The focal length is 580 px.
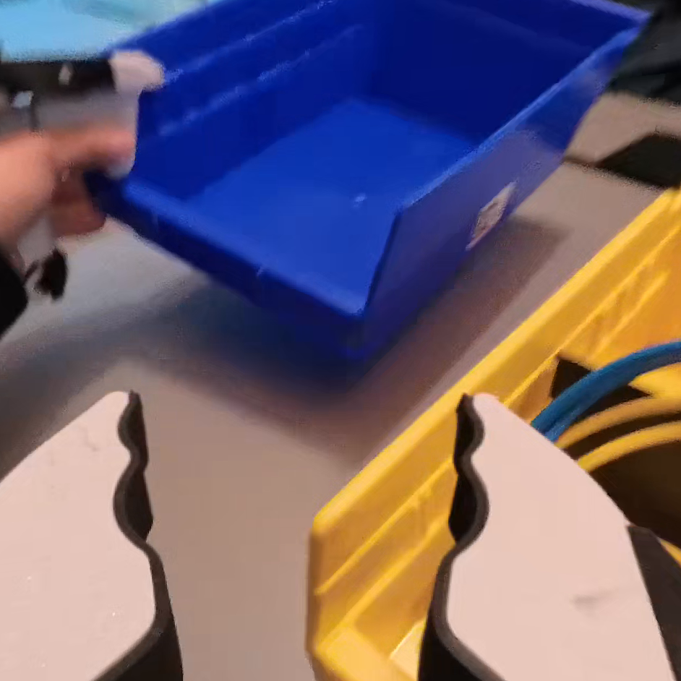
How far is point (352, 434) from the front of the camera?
0.325m

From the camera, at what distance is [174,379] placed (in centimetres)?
37.3

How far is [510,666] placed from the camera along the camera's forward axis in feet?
0.212

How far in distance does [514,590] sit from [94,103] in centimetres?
32.8

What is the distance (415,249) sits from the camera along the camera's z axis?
294 millimetres

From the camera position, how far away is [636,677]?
64 millimetres

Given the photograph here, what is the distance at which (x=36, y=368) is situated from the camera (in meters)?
0.388

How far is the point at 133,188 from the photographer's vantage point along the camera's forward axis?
1.124 feet

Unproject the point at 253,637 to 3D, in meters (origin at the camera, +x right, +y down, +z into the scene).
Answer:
(-0.038, 0.129, 0.232)

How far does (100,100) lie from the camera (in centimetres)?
32.2

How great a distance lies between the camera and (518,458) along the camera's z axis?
0.341ft

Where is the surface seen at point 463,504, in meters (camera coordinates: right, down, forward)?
(0.021, 0.029, 0.099)

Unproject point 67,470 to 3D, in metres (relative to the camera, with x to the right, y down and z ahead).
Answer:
(-0.047, 0.023, 0.094)
